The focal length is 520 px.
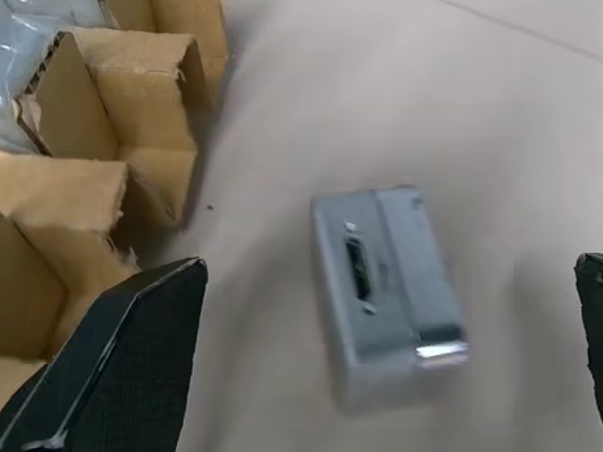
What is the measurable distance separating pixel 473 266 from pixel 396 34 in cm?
9.6

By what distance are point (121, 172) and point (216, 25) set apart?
67 millimetres

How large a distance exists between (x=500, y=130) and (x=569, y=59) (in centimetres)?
4.7

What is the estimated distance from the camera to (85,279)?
11.4cm

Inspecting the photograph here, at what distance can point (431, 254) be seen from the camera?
0.102 meters

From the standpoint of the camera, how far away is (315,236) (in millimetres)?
110

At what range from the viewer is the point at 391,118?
158mm

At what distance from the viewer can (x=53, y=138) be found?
11.5 centimetres

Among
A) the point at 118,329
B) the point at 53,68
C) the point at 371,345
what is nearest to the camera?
the point at 118,329

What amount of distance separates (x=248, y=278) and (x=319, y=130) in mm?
53

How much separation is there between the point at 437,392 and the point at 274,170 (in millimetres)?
73

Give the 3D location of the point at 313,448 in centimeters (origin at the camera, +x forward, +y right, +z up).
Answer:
(10.4, 0.3, -4.5)

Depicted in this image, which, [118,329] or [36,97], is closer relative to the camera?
[118,329]

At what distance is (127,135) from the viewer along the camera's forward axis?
13.9 centimetres

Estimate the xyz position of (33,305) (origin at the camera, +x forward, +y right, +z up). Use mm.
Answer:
(110, -55, -16)

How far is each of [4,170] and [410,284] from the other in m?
0.085

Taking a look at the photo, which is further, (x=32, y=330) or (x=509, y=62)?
(x=509, y=62)

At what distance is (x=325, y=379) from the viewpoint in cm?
11.2

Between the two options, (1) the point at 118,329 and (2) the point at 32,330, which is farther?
(2) the point at 32,330

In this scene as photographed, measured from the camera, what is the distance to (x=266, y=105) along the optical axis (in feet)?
0.527

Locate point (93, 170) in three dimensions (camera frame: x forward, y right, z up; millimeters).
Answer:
(111, -43, 11)

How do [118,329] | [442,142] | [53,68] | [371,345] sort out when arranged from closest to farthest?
[118,329] → [371,345] → [53,68] → [442,142]

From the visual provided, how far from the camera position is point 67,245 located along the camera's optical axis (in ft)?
0.352
